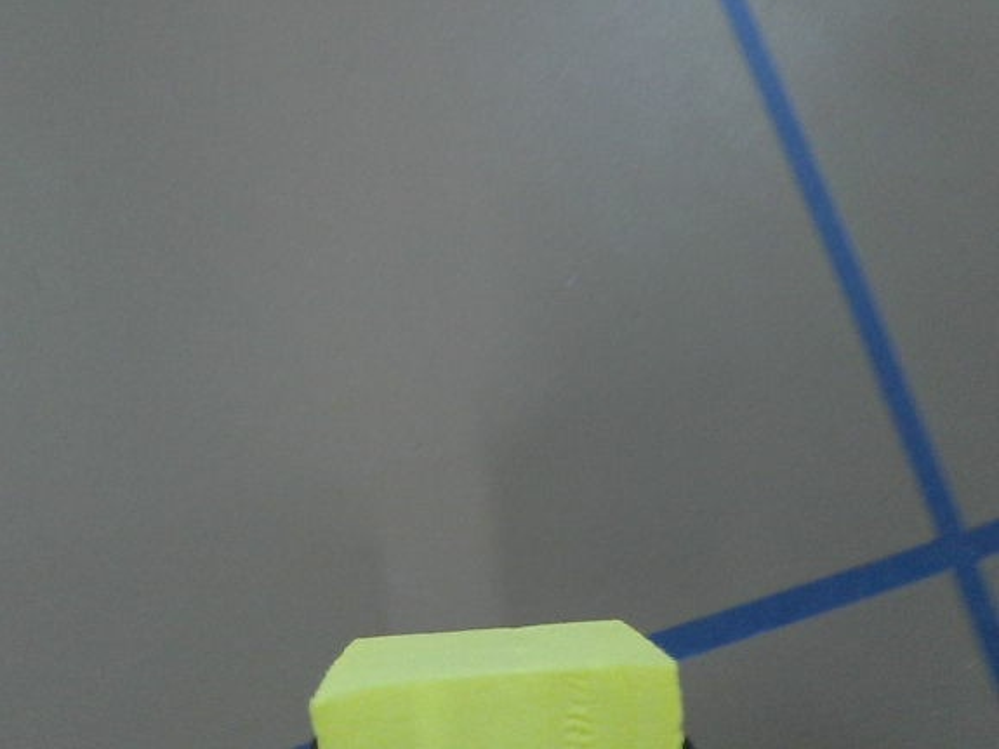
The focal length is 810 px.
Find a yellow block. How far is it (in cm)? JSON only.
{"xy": [579, 683], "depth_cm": 13.6}
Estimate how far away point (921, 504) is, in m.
0.261
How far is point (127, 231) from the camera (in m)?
0.281
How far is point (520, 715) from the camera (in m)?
0.135
